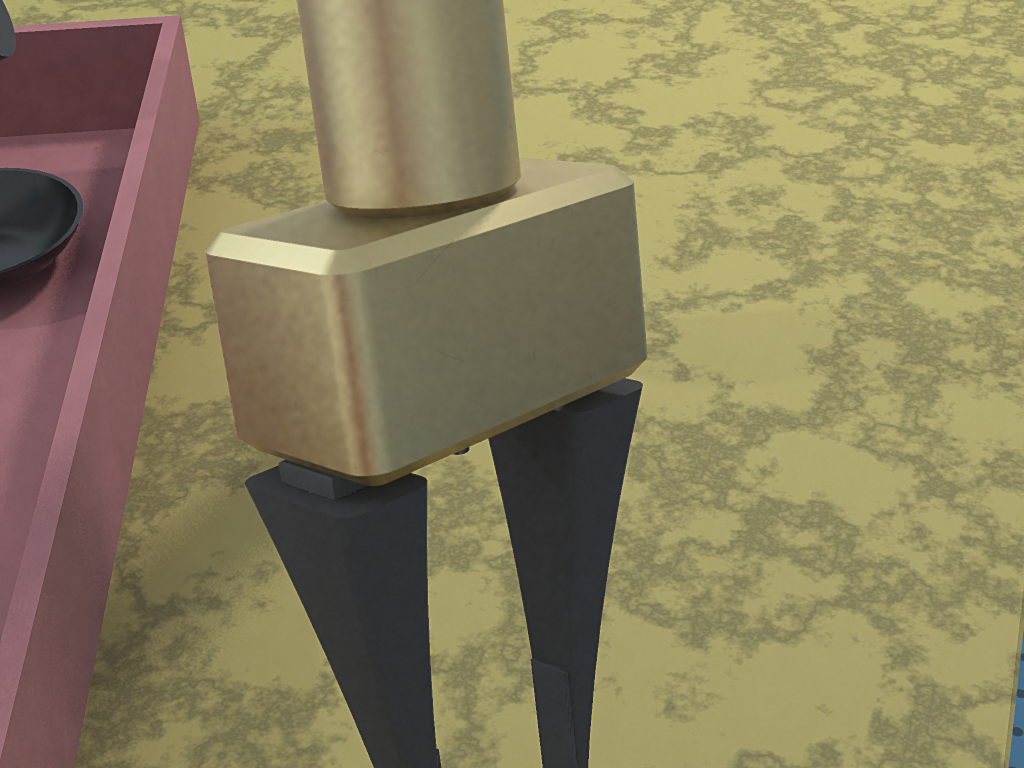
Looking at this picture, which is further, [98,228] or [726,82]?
[726,82]

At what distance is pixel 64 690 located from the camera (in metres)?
0.594

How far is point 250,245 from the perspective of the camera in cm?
35.4

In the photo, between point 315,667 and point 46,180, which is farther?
point 46,180

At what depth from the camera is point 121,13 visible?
116.5 centimetres

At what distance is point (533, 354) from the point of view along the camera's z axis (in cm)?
37.3

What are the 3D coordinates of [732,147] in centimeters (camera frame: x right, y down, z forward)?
(13.9, -14.9, 96.8)

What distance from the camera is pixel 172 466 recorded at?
0.741m

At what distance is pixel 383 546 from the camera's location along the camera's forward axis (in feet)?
1.186

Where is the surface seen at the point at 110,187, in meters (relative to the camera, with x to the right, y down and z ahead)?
(-0.248, -0.122, 0.951)

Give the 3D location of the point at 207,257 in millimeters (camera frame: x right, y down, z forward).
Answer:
(-72, -30, 364)

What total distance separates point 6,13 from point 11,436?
27.9 centimetres

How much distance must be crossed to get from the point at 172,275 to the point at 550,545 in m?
0.506

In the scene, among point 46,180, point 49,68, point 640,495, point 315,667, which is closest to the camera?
point 315,667

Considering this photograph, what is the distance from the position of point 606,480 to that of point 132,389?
1.306ft

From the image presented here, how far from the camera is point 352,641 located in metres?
0.378

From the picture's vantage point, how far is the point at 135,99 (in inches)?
39.32

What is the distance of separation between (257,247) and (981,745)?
1.244ft

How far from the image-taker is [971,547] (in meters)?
0.677

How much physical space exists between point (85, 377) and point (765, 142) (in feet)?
1.576

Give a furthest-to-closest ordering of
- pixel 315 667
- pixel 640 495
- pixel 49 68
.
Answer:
1. pixel 49 68
2. pixel 640 495
3. pixel 315 667

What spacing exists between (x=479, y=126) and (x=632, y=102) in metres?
0.683

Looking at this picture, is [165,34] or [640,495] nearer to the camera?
[640,495]
